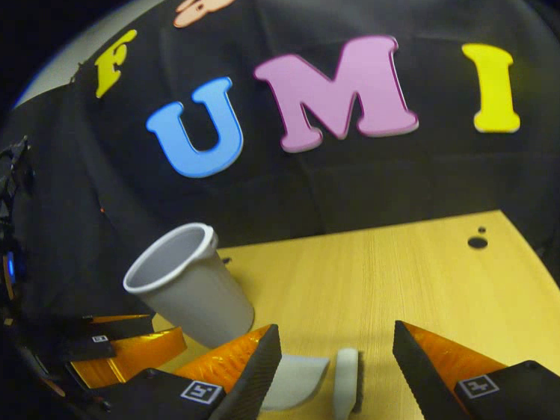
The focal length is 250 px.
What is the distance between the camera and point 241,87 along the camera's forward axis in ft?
1.69

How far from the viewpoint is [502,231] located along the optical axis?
41.8cm

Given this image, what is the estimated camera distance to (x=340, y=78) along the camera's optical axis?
444 mm

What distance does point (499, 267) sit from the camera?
0.33 m

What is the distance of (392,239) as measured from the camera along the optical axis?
0.56 meters

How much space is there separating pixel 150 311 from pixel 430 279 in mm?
766

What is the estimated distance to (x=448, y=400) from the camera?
0.04 m

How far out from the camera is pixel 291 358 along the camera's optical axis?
0.34 meters

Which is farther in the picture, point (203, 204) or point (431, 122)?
point (203, 204)

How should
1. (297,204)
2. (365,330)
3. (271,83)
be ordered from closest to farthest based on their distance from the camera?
(365,330), (271,83), (297,204)

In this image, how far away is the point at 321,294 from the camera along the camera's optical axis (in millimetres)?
477

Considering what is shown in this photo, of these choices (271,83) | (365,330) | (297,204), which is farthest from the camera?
(297,204)

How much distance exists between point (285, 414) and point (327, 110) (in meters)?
0.68

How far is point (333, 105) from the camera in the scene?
488 mm

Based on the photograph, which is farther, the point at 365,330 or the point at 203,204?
the point at 203,204

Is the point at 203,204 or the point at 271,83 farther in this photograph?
the point at 203,204

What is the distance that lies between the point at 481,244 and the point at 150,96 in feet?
3.26

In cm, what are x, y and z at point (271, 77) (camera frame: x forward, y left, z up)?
(48.0, 3.8, 35.0)

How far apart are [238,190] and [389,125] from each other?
1.447ft

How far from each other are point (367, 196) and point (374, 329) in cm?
39.0

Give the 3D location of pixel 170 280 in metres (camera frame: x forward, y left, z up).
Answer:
(0.311, 0.164, -0.109)

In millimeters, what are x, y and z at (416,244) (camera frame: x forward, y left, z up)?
(511, -330, -92)

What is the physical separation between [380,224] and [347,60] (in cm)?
50.0
